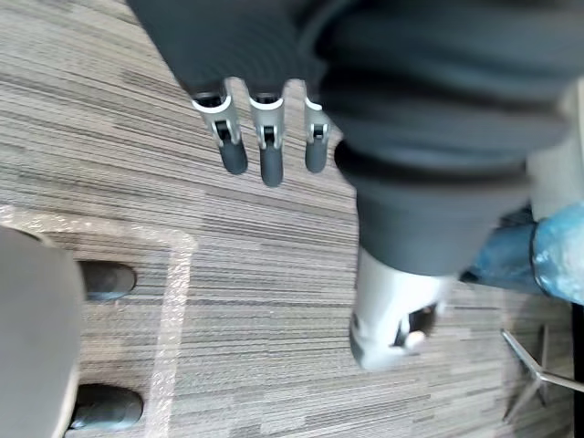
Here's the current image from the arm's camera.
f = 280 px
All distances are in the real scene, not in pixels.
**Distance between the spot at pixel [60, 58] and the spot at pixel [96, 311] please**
44.1 centimetres

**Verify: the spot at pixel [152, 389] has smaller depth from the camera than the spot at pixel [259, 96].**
No

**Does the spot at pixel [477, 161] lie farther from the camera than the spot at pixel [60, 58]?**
No

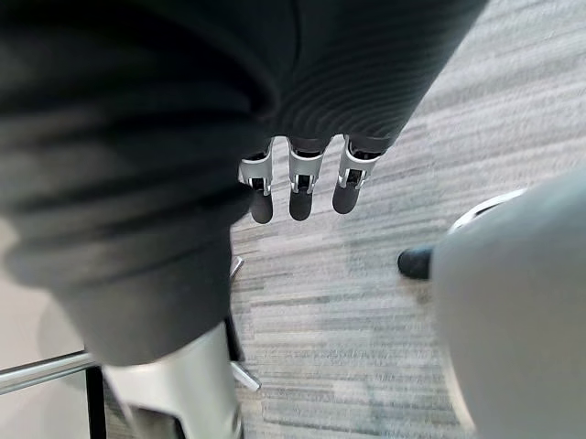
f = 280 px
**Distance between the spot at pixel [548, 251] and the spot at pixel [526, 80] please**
50.2 centimetres

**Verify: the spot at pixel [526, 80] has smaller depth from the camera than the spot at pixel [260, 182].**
No

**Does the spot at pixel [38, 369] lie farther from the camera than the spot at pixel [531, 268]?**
Yes

